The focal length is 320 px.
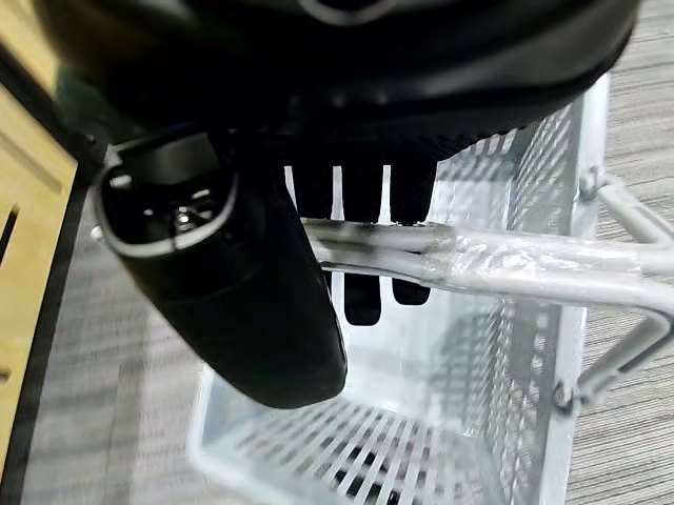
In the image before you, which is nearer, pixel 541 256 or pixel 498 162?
pixel 541 256

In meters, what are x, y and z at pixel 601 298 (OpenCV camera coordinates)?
(0.077, 0.011, 0.092)

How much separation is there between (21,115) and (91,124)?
1.001 metres

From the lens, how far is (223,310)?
0.204 feet

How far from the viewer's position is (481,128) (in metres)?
0.063

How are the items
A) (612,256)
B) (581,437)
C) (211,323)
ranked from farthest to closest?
1. (581,437)
2. (612,256)
3. (211,323)

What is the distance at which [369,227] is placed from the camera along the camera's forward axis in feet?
0.334

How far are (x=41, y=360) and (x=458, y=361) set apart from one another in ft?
2.942

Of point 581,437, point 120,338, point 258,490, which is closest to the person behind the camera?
point 258,490

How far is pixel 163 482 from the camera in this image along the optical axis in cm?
58.4

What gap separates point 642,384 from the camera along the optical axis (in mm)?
549

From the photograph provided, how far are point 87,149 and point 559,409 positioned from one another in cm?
120.9

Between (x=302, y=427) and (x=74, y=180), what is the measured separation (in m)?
0.926

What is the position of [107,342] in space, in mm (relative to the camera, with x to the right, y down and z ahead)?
(-524, 185, 730)

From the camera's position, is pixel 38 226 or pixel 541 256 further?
pixel 38 226

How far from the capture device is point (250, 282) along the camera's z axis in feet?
0.200

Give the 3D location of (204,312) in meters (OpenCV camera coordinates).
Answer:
(-0.025, 0.010, 0.061)

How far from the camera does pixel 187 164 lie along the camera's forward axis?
5.4 cm

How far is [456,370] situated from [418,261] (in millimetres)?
343

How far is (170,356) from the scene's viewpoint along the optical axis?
69.8 centimetres

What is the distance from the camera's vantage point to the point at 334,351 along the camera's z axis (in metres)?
0.091

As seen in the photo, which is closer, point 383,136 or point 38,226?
point 383,136
